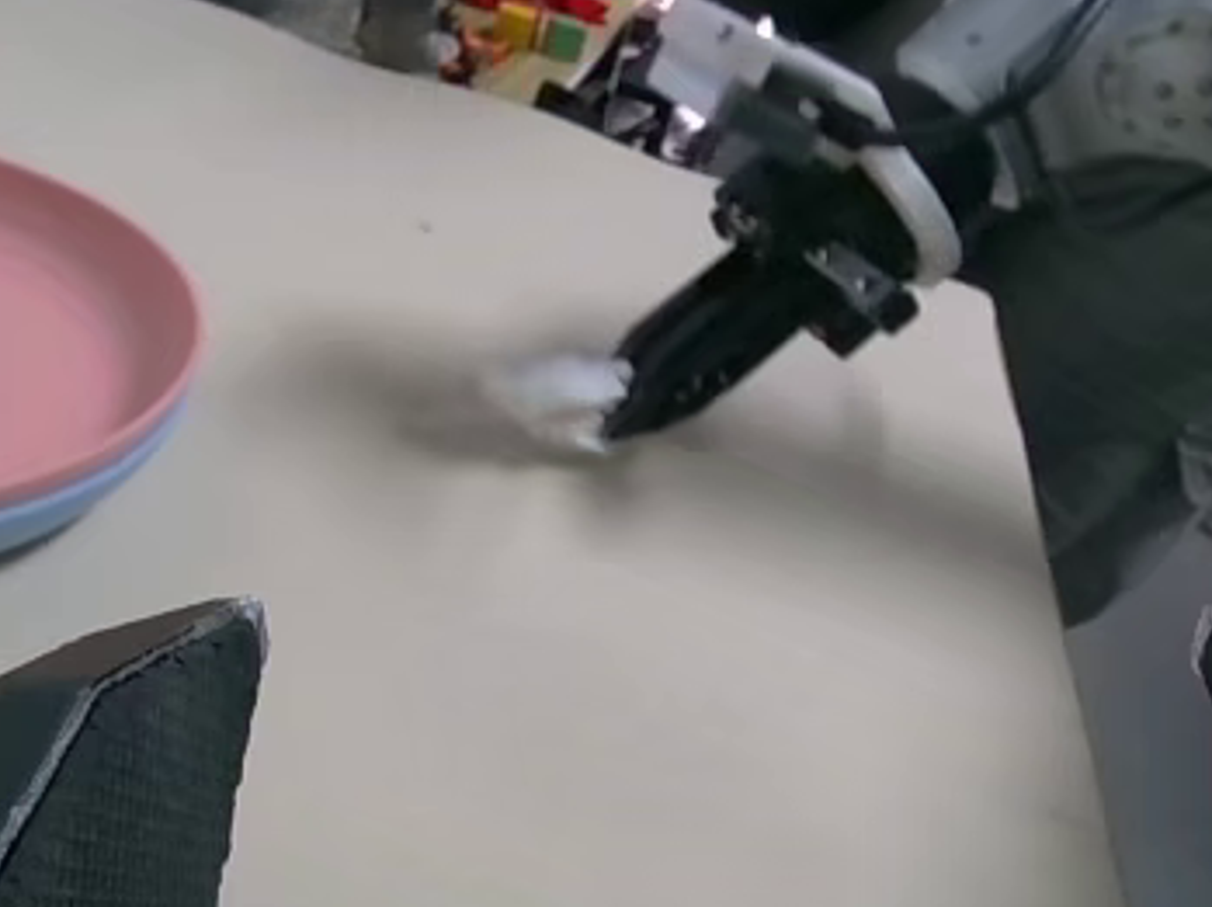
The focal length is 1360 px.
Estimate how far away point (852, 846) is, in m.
0.315
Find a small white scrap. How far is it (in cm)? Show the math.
Location: (560, 394)
Endpoints: (494, 404), (616, 404)
Apparent size = 616 - 494 = 122 px
Physical size ≈ 3.7 cm
Depth = focal length · physical size / apparent size = 1360 · 3.7 / 122 = 41.2 cm
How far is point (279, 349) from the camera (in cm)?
42.7
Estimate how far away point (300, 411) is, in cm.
40.0
